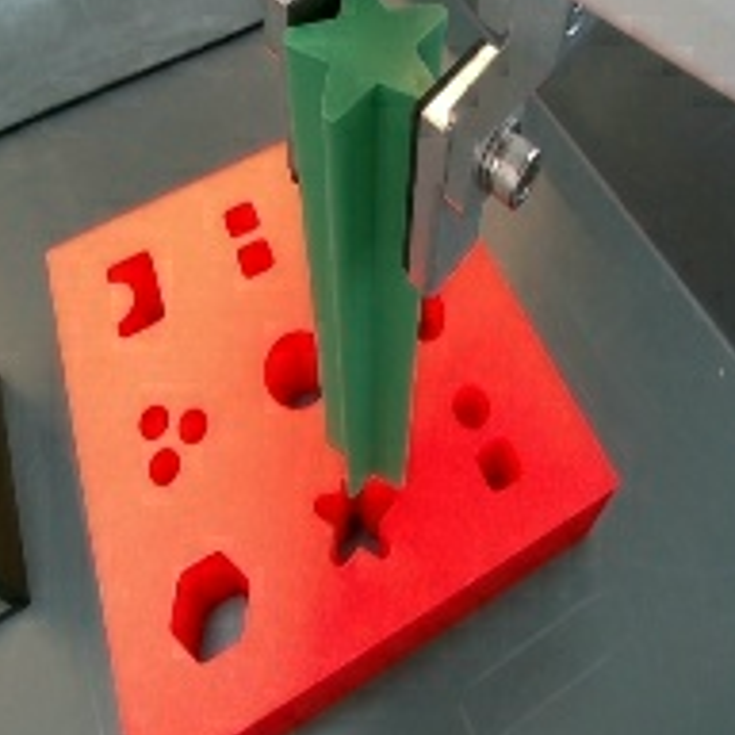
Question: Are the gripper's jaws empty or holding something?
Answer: Holding something

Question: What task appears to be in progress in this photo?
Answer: A gripper appears to be inserting a star-shaped peg into a matching hole.

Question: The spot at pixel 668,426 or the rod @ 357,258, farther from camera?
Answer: the spot at pixel 668,426

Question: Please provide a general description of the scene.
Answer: A metal gripper holds a long green piece with a star-shaped cross-section above a red-orange block. The block has holes of various shapes, including a star, a hexagon and several round openings. It rests on a grey surface, with a dark object partly visible at the left edge.

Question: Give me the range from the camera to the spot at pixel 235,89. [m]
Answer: 0.46 meters

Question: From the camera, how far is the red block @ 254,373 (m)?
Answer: 0.31 meters

